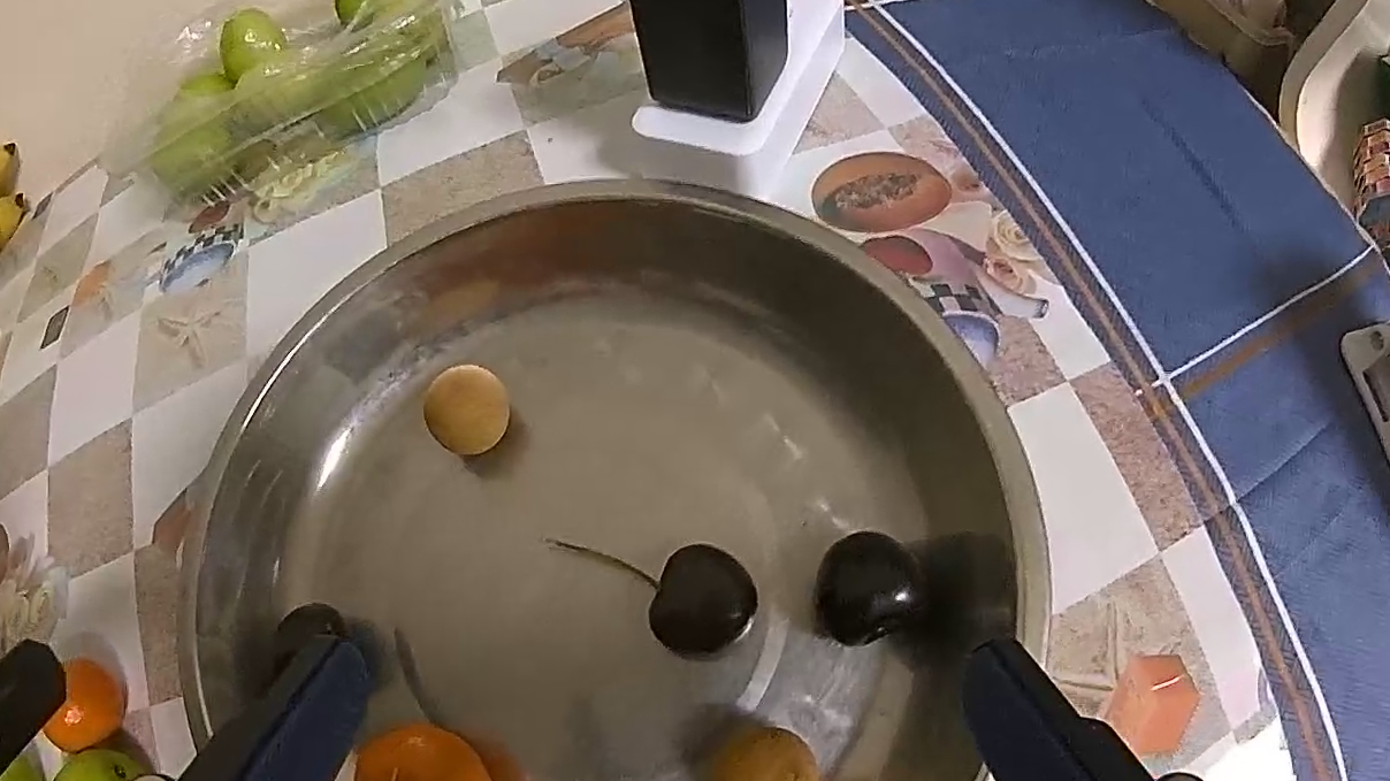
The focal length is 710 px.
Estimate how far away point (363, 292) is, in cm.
20.4
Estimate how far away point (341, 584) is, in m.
0.198
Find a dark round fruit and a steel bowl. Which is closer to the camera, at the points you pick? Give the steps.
Dark round fruit: pixel (870, 582), depth ≈ 16.1 cm
Steel bowl: pixel (710, 369), depth ≈ 21.0 cm
Compare the depths: 16.1 < 21.0
Closer to the camera: dark round fruit
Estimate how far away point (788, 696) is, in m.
0.173
